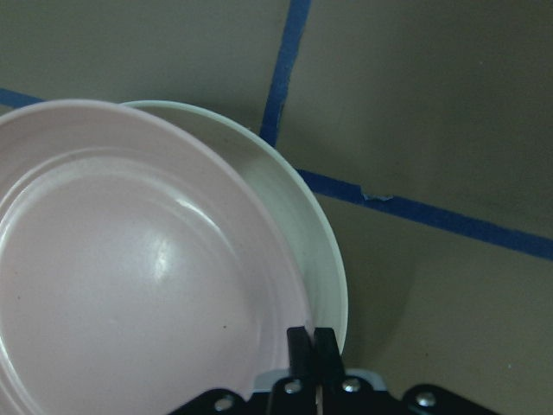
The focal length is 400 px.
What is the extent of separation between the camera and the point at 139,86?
224 millimetres

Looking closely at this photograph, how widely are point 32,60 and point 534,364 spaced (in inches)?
12.76

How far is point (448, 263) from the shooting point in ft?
0.661

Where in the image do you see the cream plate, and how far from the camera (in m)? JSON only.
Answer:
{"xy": [320, 260], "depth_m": 0.196}

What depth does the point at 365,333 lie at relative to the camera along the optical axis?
219 millimetres

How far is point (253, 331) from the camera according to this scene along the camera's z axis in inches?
6.95

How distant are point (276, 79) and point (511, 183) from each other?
12.4 cm

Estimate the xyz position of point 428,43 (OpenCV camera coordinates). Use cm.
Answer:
(6.9, -7.6, 18.5)

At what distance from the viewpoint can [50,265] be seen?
185 mm

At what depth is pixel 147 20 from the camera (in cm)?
21.5

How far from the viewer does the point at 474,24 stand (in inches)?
7.04

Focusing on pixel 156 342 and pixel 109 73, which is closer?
pixel 156 342

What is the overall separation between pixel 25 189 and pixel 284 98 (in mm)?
131

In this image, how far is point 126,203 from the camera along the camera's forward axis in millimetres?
180

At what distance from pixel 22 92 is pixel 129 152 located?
0.415 ft

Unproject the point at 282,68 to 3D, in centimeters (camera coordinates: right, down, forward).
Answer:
(0.2, -7.1, 20.3)

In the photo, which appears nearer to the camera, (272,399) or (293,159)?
(272,399)

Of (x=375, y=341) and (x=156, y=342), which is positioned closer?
(x=156, y=342)
